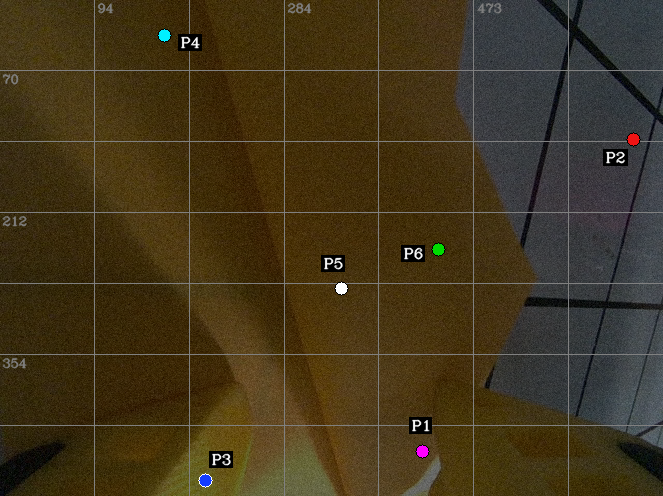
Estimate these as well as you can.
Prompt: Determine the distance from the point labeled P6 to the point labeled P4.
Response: around 66mm

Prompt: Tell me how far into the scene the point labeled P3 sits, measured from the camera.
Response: around 69mm

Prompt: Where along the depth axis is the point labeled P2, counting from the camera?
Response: around 176mm

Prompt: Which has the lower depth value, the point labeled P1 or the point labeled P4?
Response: the point labeled P4

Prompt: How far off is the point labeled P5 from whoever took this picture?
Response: around 84mm

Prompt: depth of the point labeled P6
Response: around 90mm

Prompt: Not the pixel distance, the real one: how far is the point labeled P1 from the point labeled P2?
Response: around 164mm

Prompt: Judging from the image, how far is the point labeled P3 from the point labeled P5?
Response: around 42mm

